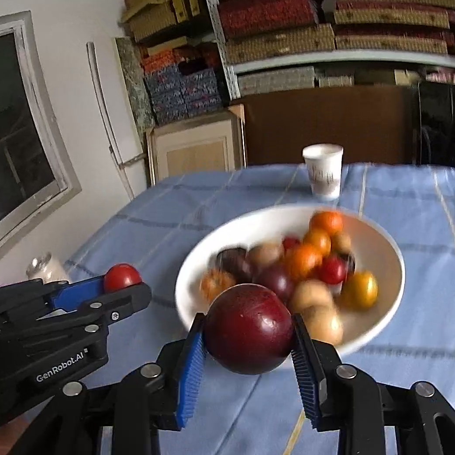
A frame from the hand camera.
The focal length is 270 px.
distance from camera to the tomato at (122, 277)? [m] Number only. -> 0.167
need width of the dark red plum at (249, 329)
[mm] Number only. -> 38
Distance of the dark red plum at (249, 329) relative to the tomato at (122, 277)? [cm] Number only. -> 10.9
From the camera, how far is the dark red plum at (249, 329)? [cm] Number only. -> 10.1
